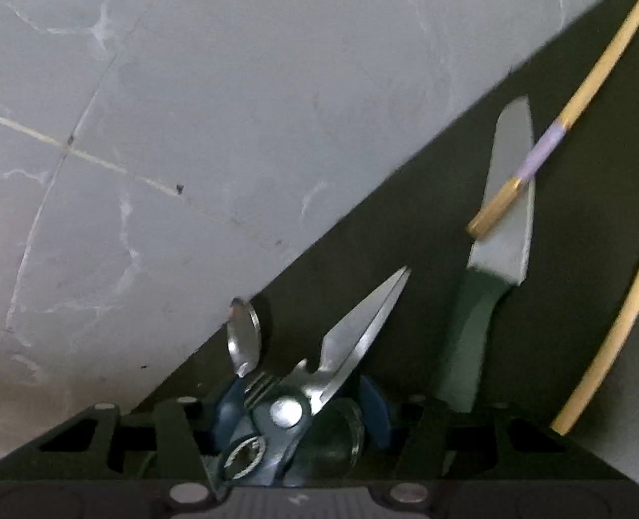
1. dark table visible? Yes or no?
Yes
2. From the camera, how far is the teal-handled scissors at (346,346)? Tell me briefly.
Estimated at 15.4 centimetres.
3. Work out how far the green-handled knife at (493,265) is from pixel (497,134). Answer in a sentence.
That's roughly 5.8 centimetres.
